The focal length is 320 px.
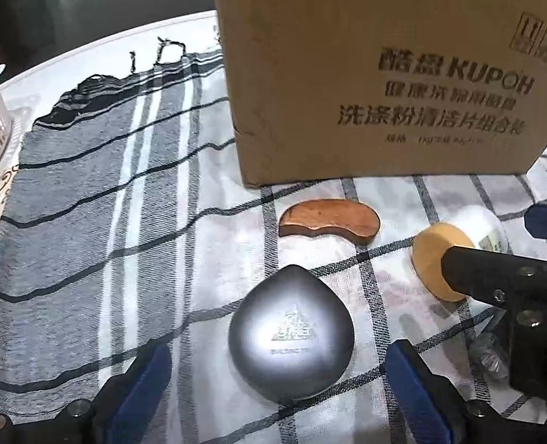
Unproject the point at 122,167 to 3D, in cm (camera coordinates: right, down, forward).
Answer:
(-11.0, -4.2, 21.5)

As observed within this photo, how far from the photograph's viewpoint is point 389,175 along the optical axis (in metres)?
0.200

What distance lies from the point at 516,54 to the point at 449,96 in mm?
49

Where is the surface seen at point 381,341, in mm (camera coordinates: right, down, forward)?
(53, 57, 142)

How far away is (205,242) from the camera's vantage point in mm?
169

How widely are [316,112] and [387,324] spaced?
11.0 cm

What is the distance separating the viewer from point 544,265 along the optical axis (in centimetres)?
7.0

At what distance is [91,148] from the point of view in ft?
0.760

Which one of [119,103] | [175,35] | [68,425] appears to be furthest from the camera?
[175,35]

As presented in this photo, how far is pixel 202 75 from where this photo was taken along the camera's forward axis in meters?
0.283

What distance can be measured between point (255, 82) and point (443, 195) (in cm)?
14.1

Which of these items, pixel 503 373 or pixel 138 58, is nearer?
pixel 503 373

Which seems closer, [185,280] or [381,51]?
[381,51]

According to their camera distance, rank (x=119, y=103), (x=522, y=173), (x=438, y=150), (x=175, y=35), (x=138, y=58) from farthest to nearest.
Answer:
1. (x=175, y=35)
2. (x=138, y=58)
3. (x=119, y=103)
4. (x=522, y=173)
5. (x=438, y=150)

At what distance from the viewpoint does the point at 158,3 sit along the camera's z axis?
0.409m

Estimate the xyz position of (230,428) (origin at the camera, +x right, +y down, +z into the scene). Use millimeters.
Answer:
(-20, 89, 119)

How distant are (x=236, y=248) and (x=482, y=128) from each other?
166mm

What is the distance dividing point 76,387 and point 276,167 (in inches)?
6.46

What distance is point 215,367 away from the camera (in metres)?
0.134

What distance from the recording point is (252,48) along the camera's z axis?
0.118 metres

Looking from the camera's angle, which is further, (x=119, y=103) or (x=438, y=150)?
(x=119, y=103)

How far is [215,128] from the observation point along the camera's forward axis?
0.759 ft

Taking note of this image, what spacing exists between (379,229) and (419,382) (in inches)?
3.94
